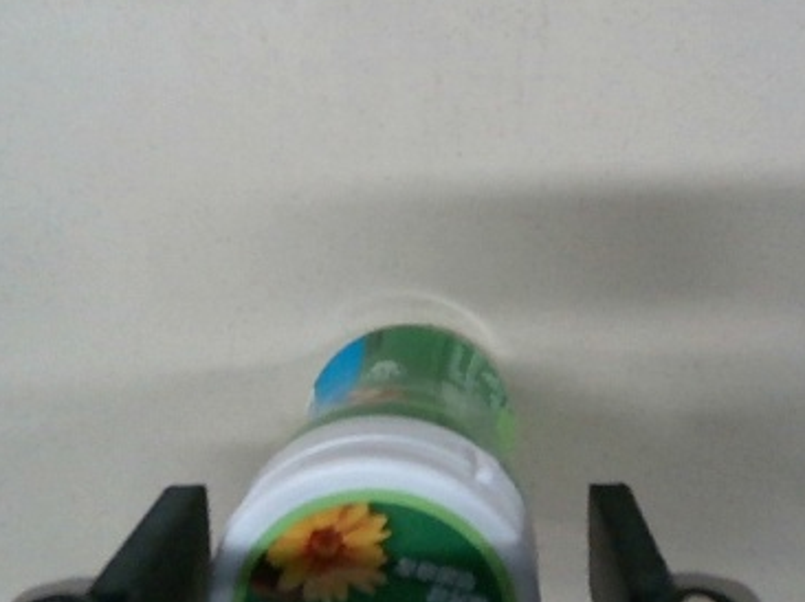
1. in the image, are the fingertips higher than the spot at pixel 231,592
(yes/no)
yes
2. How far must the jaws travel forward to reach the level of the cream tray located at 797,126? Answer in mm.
61 mm
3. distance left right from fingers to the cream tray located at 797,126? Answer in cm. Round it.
right: 9 cm
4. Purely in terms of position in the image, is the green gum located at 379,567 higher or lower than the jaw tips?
lower
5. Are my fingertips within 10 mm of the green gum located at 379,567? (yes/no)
no
